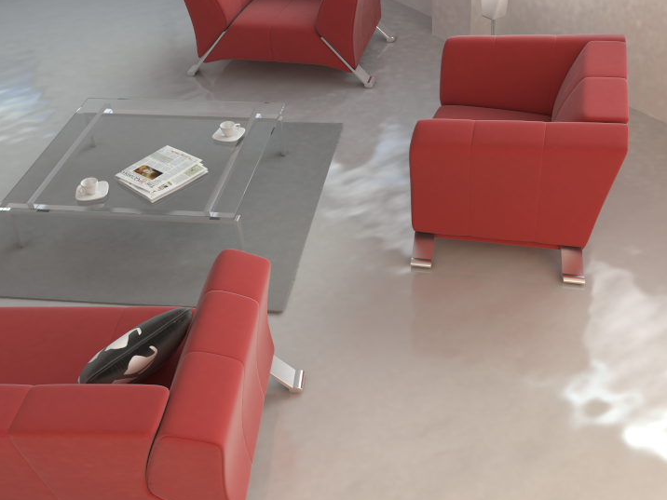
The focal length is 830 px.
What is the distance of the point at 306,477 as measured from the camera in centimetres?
302

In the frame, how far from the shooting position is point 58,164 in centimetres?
432

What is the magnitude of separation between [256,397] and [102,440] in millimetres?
781

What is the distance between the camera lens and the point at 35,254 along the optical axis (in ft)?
13.8

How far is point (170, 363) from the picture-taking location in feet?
9.83

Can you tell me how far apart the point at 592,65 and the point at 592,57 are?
91 mm

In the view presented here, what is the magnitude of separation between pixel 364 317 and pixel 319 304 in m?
0.23

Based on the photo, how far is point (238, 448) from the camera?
2718 mm

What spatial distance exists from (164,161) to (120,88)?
5.34 ft

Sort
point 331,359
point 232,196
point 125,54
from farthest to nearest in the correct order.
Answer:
point 125,54 → point 232,196 → point 331,359

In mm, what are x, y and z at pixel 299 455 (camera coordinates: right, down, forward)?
(-127, 773, 3102)

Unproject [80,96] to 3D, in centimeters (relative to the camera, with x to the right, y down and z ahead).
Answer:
(-165, -101, 555)

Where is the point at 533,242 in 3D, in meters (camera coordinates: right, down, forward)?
(0.93, -0.04, 3.82)

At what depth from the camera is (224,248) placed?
4130 mm

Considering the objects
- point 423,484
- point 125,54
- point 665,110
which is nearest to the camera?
point 423,484

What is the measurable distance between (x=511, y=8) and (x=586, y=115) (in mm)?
2246

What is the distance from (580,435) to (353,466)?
0.87 m

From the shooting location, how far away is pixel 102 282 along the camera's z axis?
13.1 ft

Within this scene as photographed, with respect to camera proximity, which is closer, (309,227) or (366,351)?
(366,351)

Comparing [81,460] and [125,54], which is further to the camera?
[125,54]

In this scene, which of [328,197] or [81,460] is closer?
[81,460]

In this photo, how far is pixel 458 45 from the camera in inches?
168

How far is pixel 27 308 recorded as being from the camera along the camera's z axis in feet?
10.8
